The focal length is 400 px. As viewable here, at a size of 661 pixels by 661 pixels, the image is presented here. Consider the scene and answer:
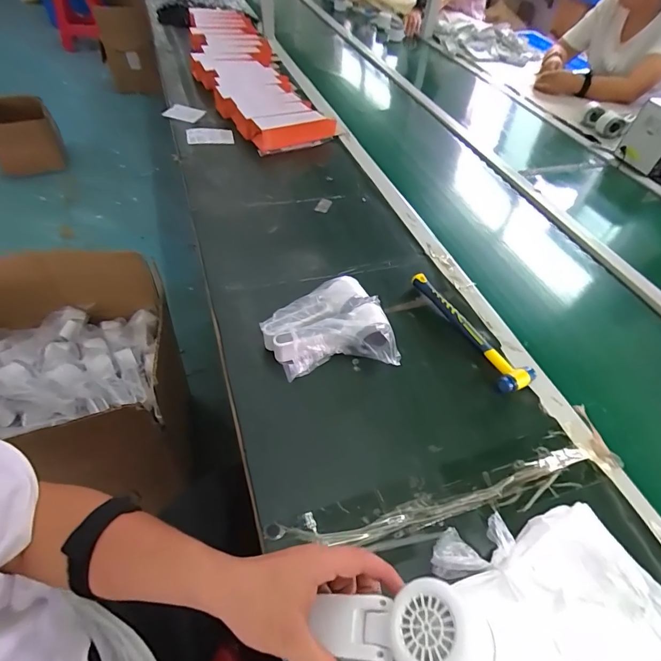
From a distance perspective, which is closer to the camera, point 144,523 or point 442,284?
point 144,523

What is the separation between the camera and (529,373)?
1.890 ft

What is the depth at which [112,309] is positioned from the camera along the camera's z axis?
1.03 metres

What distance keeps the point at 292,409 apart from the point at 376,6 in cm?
243.8

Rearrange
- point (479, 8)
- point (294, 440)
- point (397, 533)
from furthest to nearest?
point (479, 8), point (294, 440), point (397, 533)

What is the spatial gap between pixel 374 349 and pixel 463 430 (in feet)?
0.52

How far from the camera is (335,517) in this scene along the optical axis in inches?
17.50

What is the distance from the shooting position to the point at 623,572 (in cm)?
37.1

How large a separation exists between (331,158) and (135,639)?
0.96 m

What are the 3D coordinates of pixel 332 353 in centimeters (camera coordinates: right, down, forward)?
(0.3, 3.2, 56.4)

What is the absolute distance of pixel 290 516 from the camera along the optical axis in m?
0.44

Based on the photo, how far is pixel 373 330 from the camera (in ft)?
1.82

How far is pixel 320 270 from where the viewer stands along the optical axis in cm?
73.3

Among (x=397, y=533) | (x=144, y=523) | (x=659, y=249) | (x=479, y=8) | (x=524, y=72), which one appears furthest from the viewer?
(x=479, y=8)

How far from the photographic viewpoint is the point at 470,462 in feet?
1.62

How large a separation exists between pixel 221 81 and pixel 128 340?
0.76 meters

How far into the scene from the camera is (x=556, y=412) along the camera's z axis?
549 mm

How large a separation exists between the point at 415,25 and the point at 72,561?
2.13 m

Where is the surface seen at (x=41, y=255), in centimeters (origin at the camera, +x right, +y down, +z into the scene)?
(-66.4, -17.1, 92.7)

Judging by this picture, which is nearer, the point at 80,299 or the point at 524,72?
the point at 80,299

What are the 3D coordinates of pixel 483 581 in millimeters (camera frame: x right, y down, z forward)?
(140, 230, 370)

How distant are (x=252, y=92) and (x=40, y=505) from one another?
3.452 feet

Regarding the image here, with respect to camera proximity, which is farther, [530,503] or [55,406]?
[55,406]
